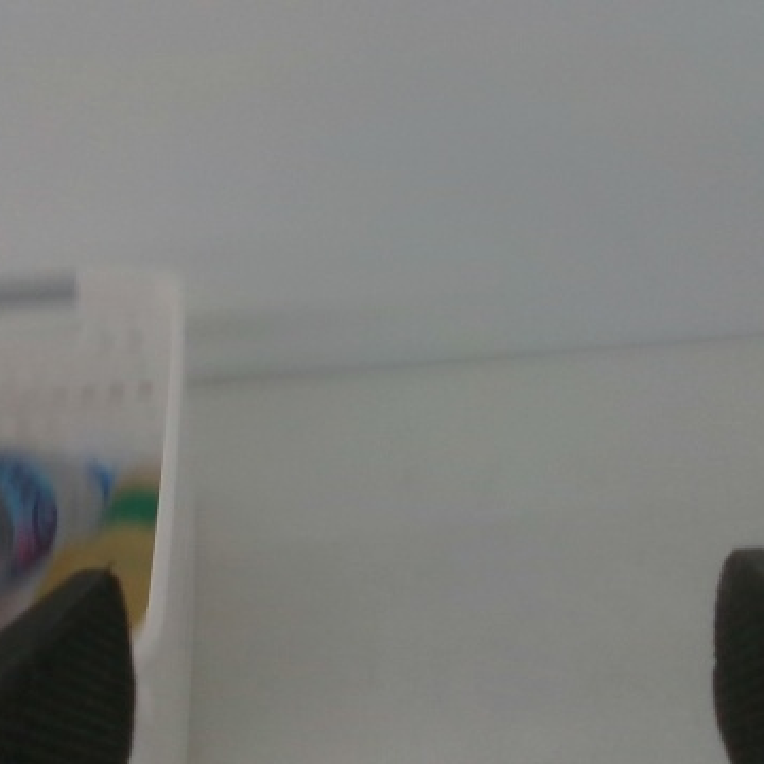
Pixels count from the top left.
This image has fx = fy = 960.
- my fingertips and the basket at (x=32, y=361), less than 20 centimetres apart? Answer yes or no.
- no
